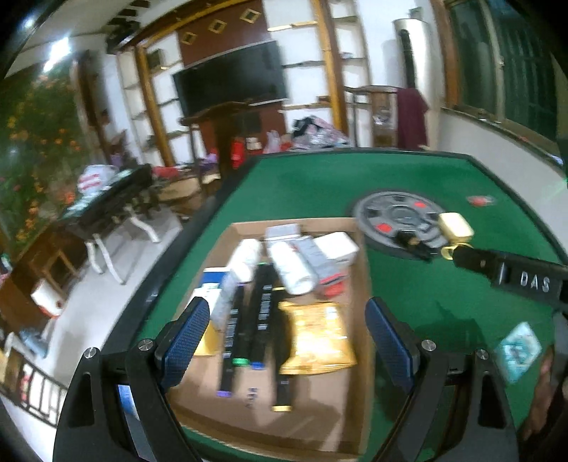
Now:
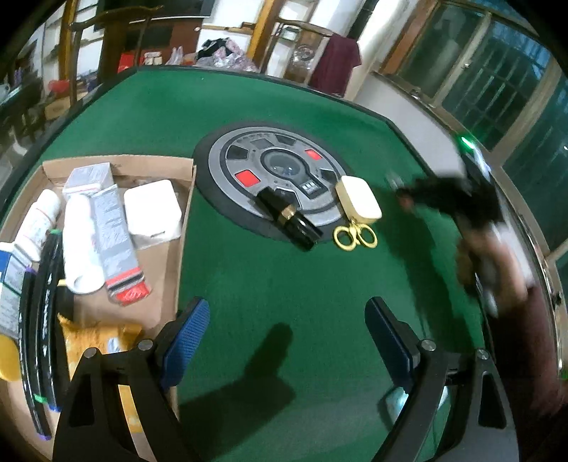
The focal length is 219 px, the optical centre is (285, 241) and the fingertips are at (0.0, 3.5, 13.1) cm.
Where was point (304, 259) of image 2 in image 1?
[428, 268]
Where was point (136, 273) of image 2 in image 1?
[340, 275]
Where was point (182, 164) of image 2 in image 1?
[347, 221]
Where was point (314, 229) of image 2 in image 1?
[431, 250]
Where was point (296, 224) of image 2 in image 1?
[421, 248]
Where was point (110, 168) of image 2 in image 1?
[300, 226]
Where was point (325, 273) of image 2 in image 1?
[442, 274]
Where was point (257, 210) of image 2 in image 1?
[394, 244]
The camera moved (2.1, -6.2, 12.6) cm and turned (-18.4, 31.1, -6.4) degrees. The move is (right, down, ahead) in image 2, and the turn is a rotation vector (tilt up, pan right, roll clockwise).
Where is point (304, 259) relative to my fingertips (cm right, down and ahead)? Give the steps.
In image 1: (428, 268)
Lens distortion: too large to triangulate
Depth by eye ≈ 20.1 cm
Right of the camera = (x - centre x) · depth / focal length = (304 - 285) · 20.1 / 219 = 1.7 cm
Down from the camera = (y - centre y) · depth / focal length = (259 - 241) · 20.1 / 219 = 1.7 cm
Offset = (right, down, depth) - fingertips = (1.7, 1.7, 20.1) - (0.0, 3.5, 13.1) = (1.7, -1.8, 7.0) cm
Between the fingers? no
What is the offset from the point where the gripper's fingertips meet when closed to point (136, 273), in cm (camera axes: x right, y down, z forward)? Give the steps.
In image 1: (340, 275)
Lens distortion: too large to triangulate
Depth by eye ≈ 11.6 cm
Right of the camera ≈ -9.5 cm
Down from the camera ≈ 2.1 cm
Offset = (right, down, depth) - fingertips = (-9.5, 2.1, 11.6) - (0.0, 3.5, 13.1) = (-9.5, -1.4, -1.5) cm
Between the fingers? no
